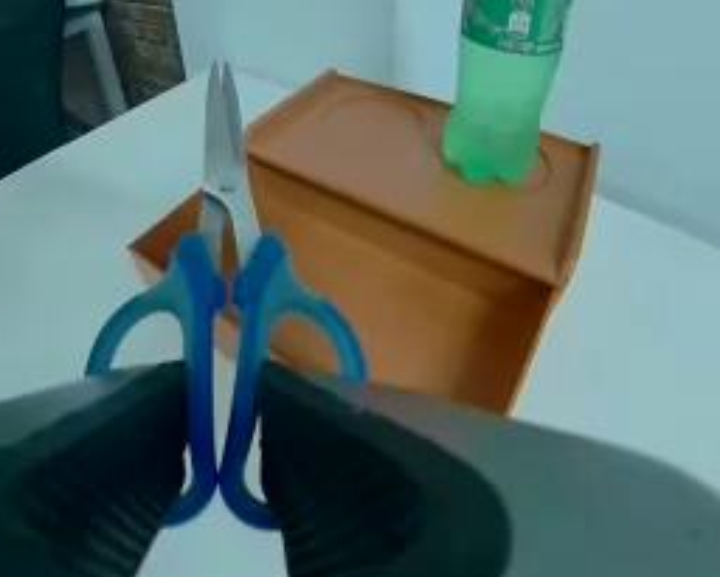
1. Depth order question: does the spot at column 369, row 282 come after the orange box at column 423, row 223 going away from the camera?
Yes
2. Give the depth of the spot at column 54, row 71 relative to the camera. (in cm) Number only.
59.6
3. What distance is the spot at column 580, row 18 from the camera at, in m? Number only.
0.349
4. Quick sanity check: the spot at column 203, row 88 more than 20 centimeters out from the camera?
Yes
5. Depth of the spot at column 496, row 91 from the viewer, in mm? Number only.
240
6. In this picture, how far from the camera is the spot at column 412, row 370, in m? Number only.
0.279
